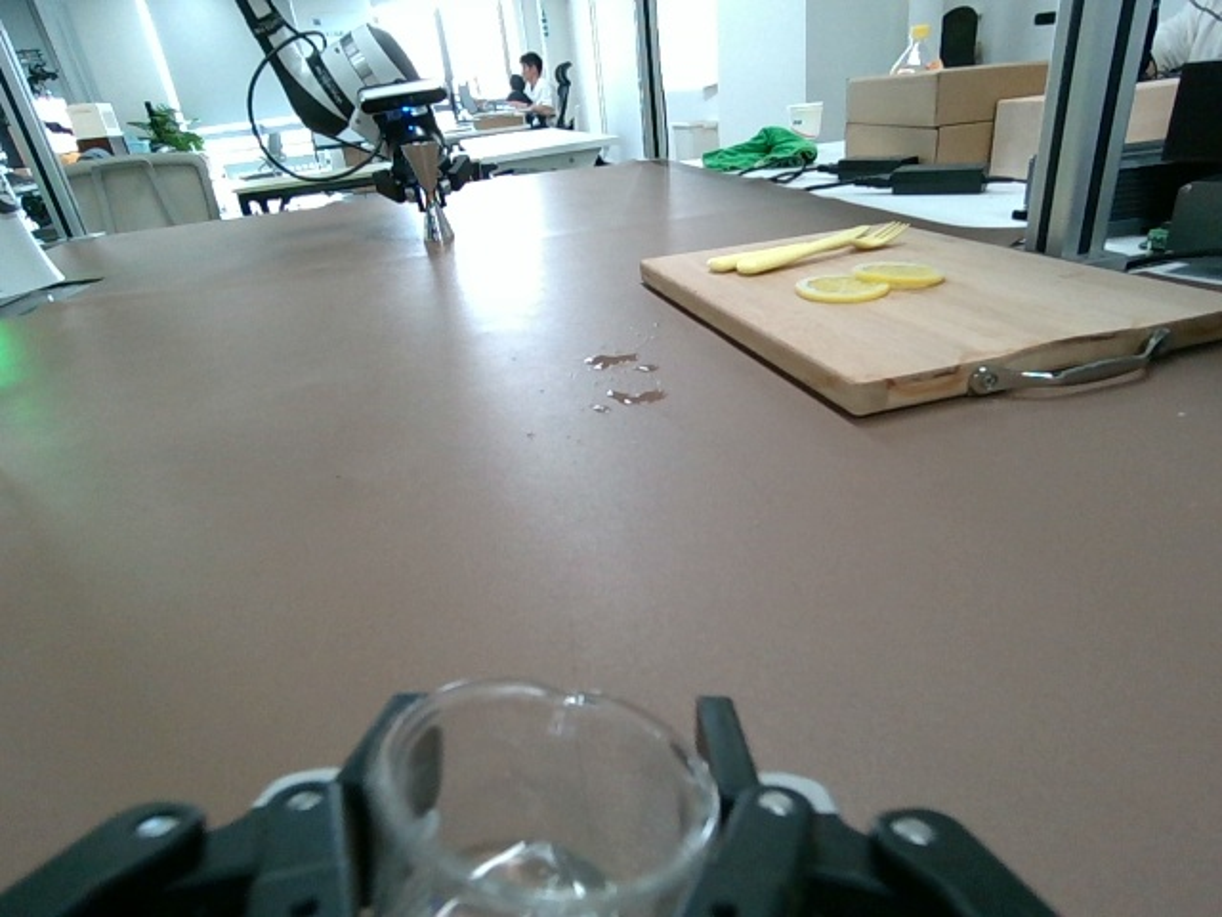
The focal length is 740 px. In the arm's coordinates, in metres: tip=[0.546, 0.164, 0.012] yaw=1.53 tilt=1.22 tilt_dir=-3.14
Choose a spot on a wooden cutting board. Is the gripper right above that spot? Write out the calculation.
Wooden cutting board: pixel (1016, 310)
Where the gripper would land: (567, 730)
Gap right in the image ≈ 0.234 m
Gap up in the image ≈ 0.277 m
Image right, in the arm's axes = (cos(yaw), sin(yaw)) = (cos(1.53), sin(1.53)) = (0.041, 0.999)
Image up, in the arm's axes = (-sin(yaw), cos(yaw)) = (-0.999, 0.041)
Move = gap right × image right + gap up × image up = 0.234 × (0.041, 0.999) + 0.277 × (-0.999, 0.041) = (-0.267, 0.245) m
Goal = tip + move = (0.546, 0.164) + (-0.267, 0.245) = (0.279, 0.409) m
Length of the move = √((-0.267)² + 0.245²) = 0.362 m
Lined up (within 0.02 m)? 0.362 ≥ 0.02, so no
